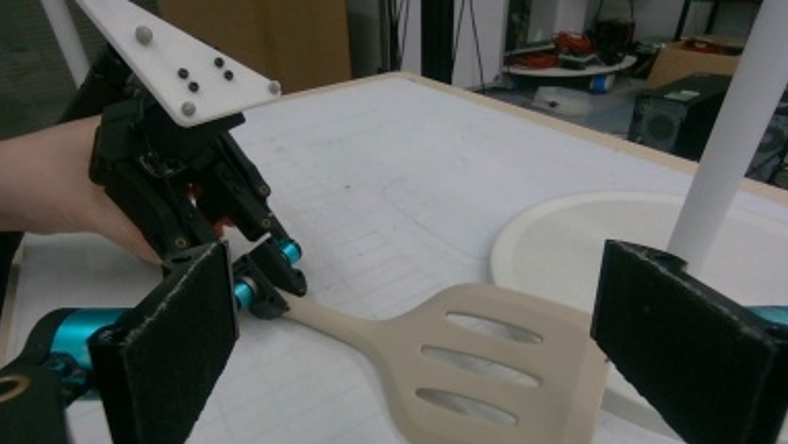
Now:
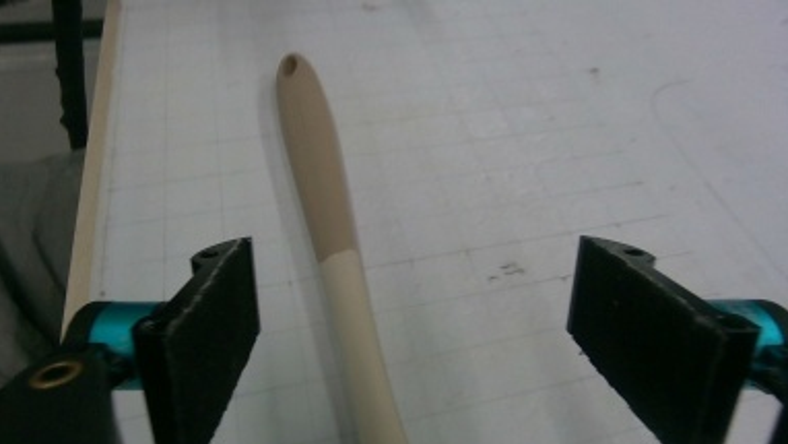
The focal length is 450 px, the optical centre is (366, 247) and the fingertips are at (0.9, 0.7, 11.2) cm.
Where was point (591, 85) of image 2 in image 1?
[345, 194]
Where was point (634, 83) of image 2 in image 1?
[372, 186]
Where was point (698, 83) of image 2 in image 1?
[410, 177]
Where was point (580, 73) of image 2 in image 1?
[339, 190]
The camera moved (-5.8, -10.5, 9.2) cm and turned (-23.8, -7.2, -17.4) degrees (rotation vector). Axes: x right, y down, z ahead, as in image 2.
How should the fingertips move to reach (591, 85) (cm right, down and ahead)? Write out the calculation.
In image 1: (345, 194)
Lens distortion: small
With the camera's turn undone = (345, 194) rotated by (23.8, 7.2, 17.4) degrees = (454, -11)
Disparity in x = 454 - 591 = -137 px
Pixels from centre = 454 - 366 = 88 px
Depth = (focal length × move right - pixels from centre × move ahead) / disparity = (450 × (-5.8) - 88 × 9.2) / (-137) = (-2610 - 809.6) / (-137) = -3419.6 / (-137) = 25.0 cm
Right of the camera = (x - centre x) × depth / focal length = (591 - 366) × 25.0 / 450 = 12.5 cm
Down from the camera = (y - centre y) × depth / focal length = (85 - 247) × 25.0 / 450 = -9.0 cm
Offset = (right, down, depth) - fingertips = (12.5, -9.0, 25.0) - (0.9, 0.7, 11.2) = (11.6, -9.7, 13.8) cm
Between the fingers? no
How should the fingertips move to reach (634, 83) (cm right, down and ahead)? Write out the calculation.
In image 1: (372, 186)
Lens distortion: small
With the camera's turn undone = (372, 186) rotated by (23.8, 7.2, 17.4) degrees = (488, -13)
Disparity in x = 488 - 634 = -146 px
Pixels from centre = 488 - 366 = 122 px
Depth = (focal length × move right - pixels from centre × move ahead) / disparity = (450 × (-5.8) - 122 × 9.2) / (-146) = (-2610 - 1122.4) / (-146) = -3732.4 / (-146) = 25.6 cm
Right of the camera ≈ 15.4 cm
Down from the camera ≈ -9.4 cm
Offset = (right, down, depth) - fingertips = (15.4, -9.4, 25.6) - (0.9, 0.7, 11.2) = (14.5, -10.1, 14.4) cm
Between the fingers? no
